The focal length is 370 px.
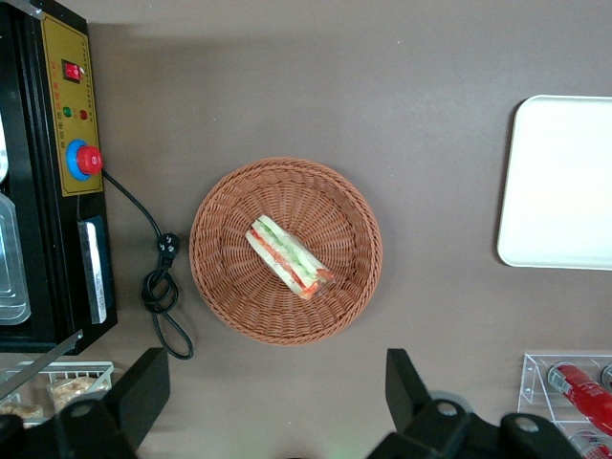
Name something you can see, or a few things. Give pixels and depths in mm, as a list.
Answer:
- wedge (289,256): 513 mm

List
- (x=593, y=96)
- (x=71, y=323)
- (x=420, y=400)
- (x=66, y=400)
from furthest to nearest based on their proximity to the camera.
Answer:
(x=66, y=400) → (x=593, y=96) → (x=71, y=323) → (x=420, y=400)

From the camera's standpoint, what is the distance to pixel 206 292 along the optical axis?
0.575 m

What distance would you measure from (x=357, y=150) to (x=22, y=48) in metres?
0.446

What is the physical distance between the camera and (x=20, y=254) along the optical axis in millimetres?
505

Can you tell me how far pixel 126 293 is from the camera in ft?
2.098

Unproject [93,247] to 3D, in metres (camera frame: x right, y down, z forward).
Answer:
(-0.302, 0.018, 0.517)

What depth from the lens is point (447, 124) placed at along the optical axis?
568 millimetres

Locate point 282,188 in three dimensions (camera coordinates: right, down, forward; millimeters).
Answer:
(-41, -71, 580)

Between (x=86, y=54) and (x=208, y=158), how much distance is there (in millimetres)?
224

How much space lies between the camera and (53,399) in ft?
2.117

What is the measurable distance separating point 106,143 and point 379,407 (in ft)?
2.125

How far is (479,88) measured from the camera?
0.556 meters

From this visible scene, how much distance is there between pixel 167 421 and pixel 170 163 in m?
0.476

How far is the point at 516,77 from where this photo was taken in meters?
0.551

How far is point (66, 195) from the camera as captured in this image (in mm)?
497

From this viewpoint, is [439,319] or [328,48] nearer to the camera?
[328,48]

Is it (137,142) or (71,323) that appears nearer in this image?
(71,323)
